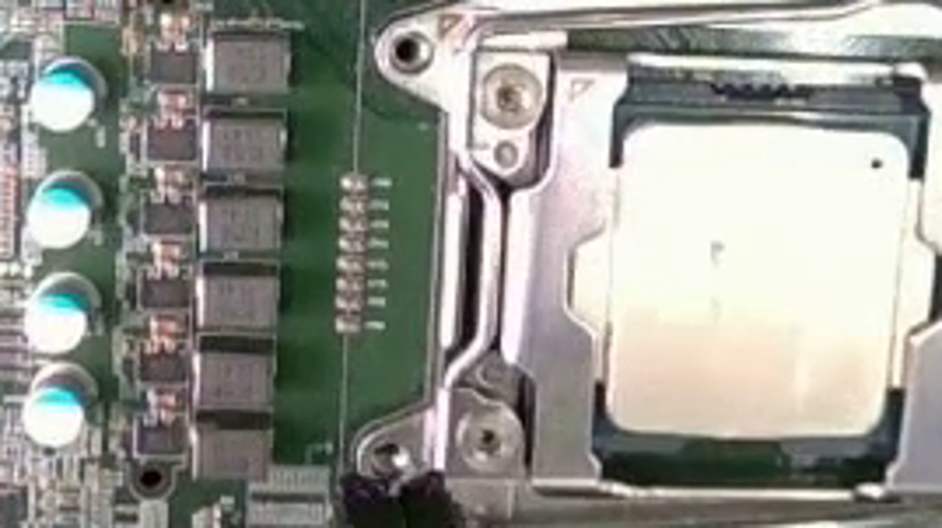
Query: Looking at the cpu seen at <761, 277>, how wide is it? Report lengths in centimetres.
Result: 4.4 cm
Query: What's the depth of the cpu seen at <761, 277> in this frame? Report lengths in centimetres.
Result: 18.5 cm
